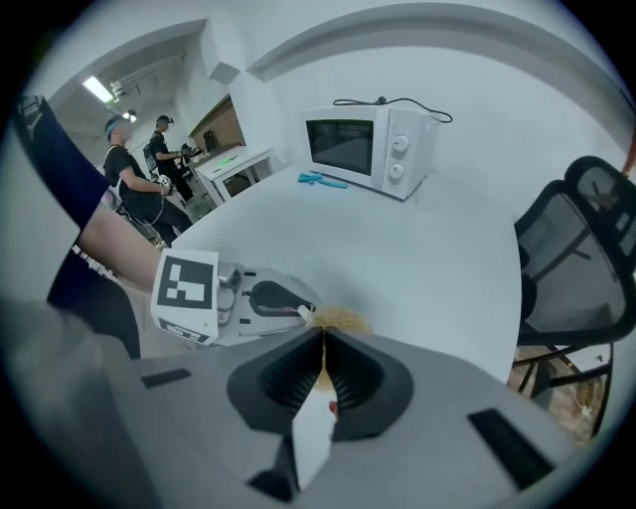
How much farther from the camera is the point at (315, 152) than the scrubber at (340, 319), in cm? 40 cm
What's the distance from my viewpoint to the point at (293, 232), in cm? 39 cm
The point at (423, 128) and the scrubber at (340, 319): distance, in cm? 44 cm
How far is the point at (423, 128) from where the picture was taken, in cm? 25 cm
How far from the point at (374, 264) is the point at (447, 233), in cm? 24 cm
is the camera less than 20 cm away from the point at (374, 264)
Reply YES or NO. NO
